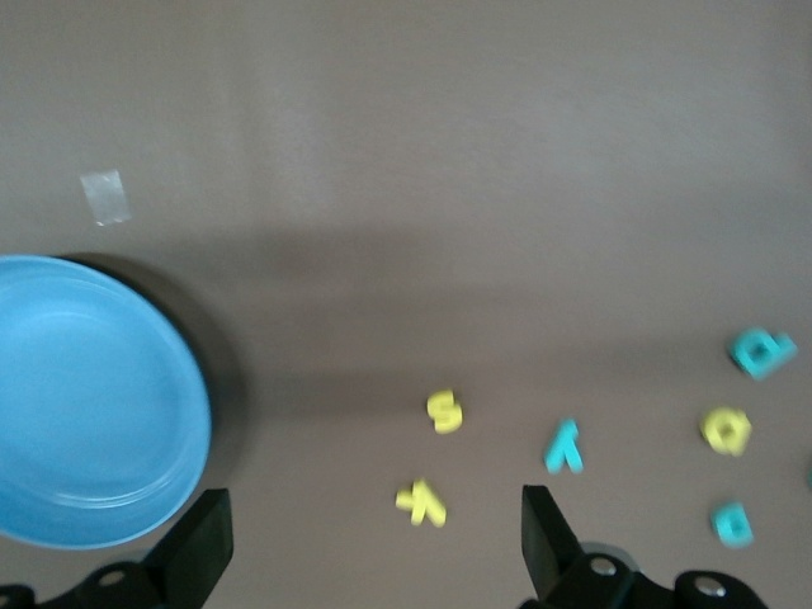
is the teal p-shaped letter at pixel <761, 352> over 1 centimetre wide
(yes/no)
Yes.

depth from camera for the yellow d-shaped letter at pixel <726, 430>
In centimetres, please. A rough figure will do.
32 centimetres.

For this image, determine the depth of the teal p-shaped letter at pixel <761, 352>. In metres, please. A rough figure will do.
0.31 metres.

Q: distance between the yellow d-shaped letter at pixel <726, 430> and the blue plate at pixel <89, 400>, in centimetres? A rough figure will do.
42 centimetres.

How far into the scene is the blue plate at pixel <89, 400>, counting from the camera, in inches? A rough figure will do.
13 inches.

